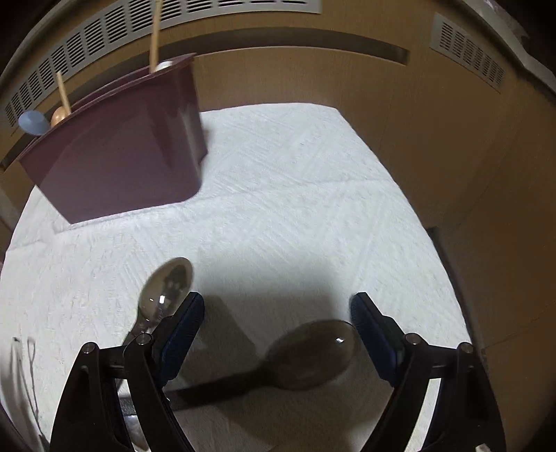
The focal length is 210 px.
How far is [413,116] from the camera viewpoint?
0.939 ft

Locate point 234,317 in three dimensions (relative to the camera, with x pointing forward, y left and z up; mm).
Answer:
(113, 24, -46)

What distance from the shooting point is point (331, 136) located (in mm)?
212

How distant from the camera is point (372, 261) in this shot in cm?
13.1

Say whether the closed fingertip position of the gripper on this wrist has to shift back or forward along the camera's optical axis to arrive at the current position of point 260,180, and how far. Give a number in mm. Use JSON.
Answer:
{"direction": "forward", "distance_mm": 43}

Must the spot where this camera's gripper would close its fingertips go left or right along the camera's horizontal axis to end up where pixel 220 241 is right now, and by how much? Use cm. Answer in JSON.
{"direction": "left", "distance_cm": 3.9}

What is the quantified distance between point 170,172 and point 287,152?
0.110 m

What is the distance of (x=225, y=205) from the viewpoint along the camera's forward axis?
0.158m

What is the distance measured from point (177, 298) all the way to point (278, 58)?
0.950 ft

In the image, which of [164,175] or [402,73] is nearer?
[164,175]

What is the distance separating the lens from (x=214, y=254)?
0.445 feet

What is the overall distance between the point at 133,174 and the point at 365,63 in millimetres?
319

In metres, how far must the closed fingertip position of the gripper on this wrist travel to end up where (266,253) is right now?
0.028

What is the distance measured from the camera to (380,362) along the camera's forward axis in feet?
0.227

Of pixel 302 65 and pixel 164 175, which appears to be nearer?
pixel 164 175

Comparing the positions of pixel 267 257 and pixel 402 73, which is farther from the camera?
pixel 402 73

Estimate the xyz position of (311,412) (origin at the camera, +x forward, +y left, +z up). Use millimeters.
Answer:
(83, -18, -92)

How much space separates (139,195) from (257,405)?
0.170 m

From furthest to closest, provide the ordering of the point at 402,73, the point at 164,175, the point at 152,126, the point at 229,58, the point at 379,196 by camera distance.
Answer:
the point at 402,73 > the point at 229,58 > the point at 379,196 > the point at 164,175 > the point at 152,126

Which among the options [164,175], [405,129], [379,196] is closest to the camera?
[164,175]

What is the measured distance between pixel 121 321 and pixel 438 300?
21.6cm

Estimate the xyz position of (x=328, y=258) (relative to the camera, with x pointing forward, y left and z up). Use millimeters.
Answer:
(133, -33, -14)

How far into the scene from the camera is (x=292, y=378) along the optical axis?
0.094 m

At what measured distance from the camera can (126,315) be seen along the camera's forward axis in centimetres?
11.0

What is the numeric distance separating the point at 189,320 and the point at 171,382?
45 millimetres

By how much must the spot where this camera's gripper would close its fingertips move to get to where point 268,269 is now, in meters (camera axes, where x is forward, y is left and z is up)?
(0.000, 0.007, 0.016)

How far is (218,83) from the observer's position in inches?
8.87
